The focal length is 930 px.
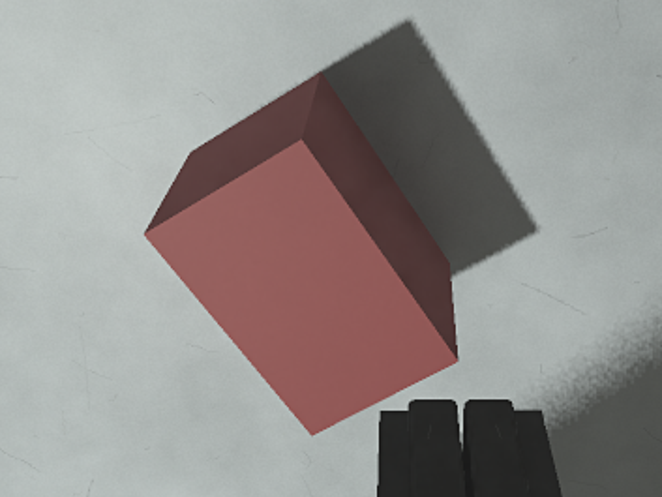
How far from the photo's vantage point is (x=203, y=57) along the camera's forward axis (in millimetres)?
285

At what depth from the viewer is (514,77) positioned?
28.1cm

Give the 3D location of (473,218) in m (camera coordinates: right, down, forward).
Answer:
(0.047, -0.010, 0.303)

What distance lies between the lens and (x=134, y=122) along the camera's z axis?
0.974ft

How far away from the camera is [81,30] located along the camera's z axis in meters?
0.285

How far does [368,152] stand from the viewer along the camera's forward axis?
0.286m

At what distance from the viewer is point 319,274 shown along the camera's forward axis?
248 millimetres

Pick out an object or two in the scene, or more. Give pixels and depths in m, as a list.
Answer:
- block (310, 257): 0.246 m

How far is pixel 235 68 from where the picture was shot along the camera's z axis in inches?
11.27

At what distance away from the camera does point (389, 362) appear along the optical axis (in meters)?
0.260
